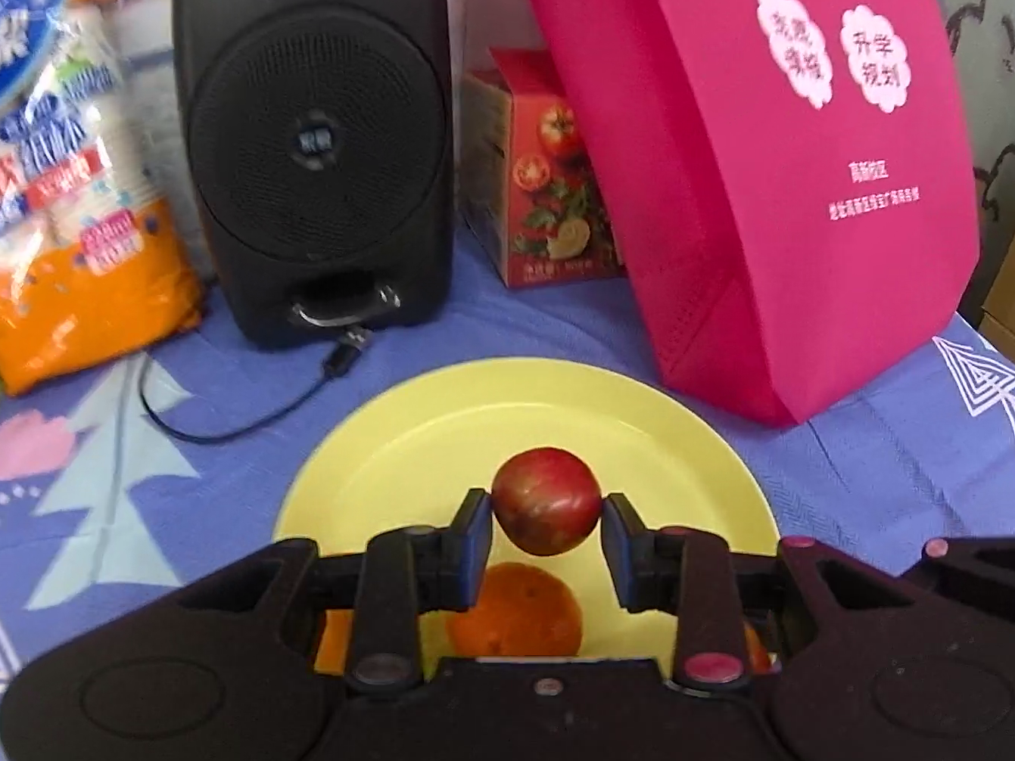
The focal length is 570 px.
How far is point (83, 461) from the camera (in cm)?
20.3
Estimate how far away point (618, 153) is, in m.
0.239
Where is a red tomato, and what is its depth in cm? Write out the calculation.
Position in the image: (546, 510)
Endpoints: (523, 452), (571, 549)
Size in the image = sqrt((571 - 523)^2 + (549 - 452)^2) = 108 px
Actual size ≈ 2.8 cm
Depth = focal length * actual size / size in the image = 570 * 2.8 / 108 = 14.8 cm
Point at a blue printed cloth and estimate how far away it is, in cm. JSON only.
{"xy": [904, 459], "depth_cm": 25.0}
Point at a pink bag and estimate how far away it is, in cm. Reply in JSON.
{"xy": [775, 119], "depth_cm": 22.2}
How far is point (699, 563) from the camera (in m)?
0.092
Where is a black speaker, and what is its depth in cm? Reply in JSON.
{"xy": [313, 111], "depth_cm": 20.8}
